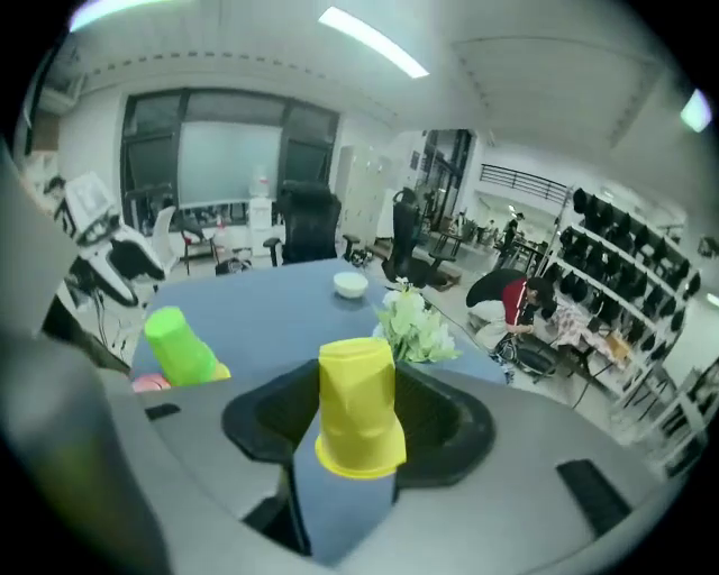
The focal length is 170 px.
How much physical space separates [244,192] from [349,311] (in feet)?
9.67

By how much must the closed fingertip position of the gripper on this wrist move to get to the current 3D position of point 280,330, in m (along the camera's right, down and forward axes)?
(-0.163, 0.056, 0.233)

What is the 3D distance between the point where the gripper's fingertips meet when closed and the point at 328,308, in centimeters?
33.9

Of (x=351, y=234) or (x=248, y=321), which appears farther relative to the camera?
(x=351, y=234)

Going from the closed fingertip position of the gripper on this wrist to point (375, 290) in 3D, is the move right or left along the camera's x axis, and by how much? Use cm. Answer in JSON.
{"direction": "right", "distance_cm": 6.3}

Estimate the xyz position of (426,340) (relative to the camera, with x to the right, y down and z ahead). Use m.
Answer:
(0.125, 0.112, 0.292)

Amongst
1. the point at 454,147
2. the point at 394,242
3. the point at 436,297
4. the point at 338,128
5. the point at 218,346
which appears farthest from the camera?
the point at 454,147

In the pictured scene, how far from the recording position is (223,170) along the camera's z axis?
73.58 inches

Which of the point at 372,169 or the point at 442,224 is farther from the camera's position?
the point at 442,224

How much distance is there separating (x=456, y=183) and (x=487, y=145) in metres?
1.55

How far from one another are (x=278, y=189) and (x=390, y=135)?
2.52m

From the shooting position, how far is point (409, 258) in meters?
1.38

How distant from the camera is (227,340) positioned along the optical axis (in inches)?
11.13

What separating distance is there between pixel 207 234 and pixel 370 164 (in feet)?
9.06

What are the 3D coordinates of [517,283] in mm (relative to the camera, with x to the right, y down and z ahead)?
(1293, 24, 1086)

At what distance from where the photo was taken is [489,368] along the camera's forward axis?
1.013 feet

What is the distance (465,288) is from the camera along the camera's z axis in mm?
2480

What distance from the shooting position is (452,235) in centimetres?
284.3

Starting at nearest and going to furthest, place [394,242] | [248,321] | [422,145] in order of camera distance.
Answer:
[248,321] < [394,242] < [422,145]

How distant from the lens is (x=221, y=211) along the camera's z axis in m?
2.21

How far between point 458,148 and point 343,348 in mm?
6321

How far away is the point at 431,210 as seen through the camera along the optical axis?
4220 millimetres

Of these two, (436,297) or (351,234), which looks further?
(351,234)

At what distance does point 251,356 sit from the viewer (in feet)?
0.88

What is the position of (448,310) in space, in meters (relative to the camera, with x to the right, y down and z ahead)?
(1.091, 0.363, 1.899)

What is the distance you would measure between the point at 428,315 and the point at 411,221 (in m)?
1.06

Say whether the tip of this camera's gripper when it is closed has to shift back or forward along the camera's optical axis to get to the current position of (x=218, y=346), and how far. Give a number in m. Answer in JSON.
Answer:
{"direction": "forward", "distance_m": 0.158}
